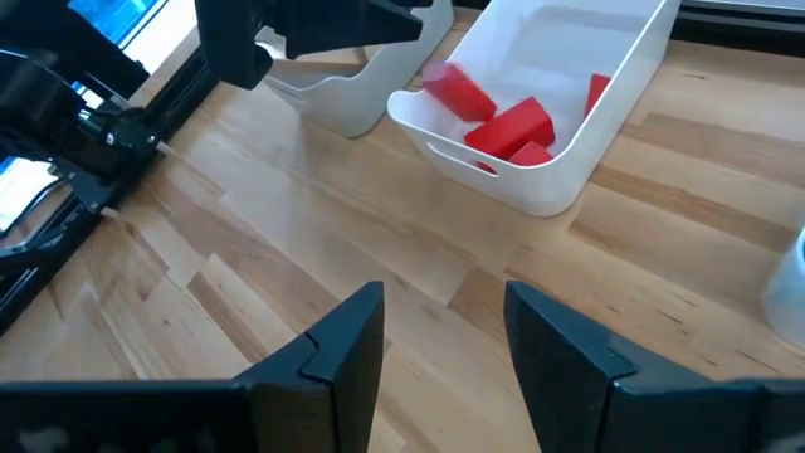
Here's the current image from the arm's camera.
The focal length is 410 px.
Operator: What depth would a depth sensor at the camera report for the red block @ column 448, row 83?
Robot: roughly 31.5 centimeters
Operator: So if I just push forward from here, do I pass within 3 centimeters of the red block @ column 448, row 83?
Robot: no
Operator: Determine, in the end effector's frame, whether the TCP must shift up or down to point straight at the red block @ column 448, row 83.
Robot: up
